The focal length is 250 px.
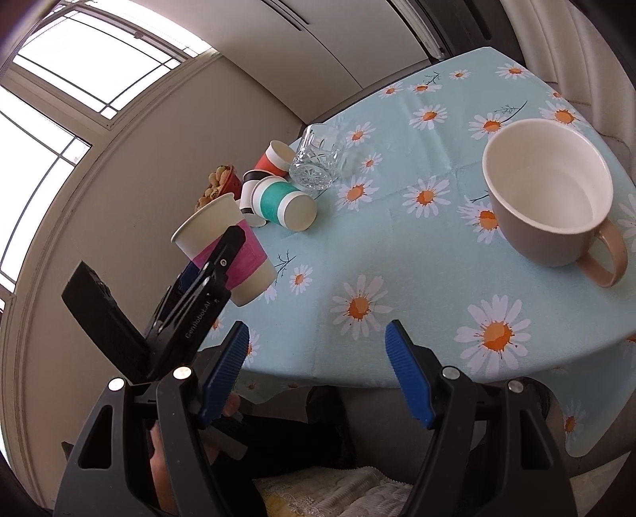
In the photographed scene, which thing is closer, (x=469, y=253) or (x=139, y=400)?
(x=139, y=400)

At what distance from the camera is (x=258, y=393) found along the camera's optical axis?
1.750 feet

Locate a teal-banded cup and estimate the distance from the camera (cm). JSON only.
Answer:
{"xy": [284, 204], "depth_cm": 31.3}

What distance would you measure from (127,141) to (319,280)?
0.98 m

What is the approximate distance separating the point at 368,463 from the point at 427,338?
554mm

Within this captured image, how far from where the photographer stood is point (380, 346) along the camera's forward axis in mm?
202

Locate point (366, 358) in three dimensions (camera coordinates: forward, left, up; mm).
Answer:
(205, -46, -85)

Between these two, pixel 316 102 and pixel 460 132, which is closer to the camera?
pixel 460 132

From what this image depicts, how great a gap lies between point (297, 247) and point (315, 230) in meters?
0.04

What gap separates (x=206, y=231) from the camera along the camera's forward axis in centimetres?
18.7

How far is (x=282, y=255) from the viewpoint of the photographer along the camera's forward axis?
0.37m

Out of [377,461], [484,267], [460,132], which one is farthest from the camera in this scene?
[377,461]

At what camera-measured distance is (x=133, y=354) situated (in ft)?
0.39

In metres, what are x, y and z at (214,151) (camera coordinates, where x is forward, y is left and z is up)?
(1.005, 0.479, 0.537)

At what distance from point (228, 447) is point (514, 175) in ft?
1.11

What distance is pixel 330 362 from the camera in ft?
0.75

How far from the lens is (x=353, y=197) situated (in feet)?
1.02

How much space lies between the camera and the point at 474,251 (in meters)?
0.17

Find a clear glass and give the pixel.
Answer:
(316,164)
